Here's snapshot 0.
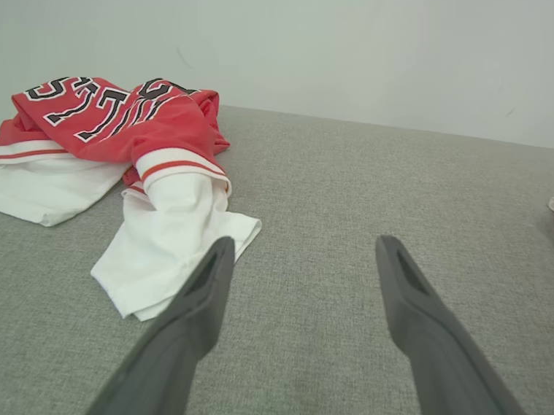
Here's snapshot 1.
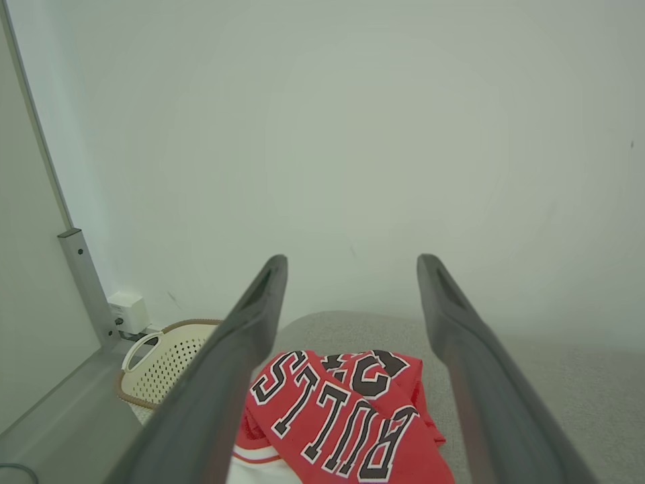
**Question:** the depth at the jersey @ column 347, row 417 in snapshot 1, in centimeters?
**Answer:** Around 24.6 cm

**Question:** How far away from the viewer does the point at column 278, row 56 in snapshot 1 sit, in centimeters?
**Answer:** Around 52.8 cm

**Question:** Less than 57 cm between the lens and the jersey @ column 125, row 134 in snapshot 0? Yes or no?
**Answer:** Yes

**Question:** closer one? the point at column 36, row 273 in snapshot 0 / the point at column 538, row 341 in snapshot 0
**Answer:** The point at column 538, row 341 in snapshot 0

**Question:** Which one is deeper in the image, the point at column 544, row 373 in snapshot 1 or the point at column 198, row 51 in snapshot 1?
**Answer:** The point at column 198, row 51 in snapshot 1

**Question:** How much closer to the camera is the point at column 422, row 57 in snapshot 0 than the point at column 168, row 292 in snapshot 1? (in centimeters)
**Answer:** 20.8 cm

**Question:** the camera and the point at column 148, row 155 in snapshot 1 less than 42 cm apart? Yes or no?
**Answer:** No

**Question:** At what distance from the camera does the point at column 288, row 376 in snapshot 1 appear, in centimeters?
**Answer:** Around 28.0 cm

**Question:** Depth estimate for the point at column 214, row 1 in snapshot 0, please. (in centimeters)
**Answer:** Around 57.1 cm

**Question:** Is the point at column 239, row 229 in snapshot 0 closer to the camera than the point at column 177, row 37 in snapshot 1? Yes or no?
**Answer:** Yes

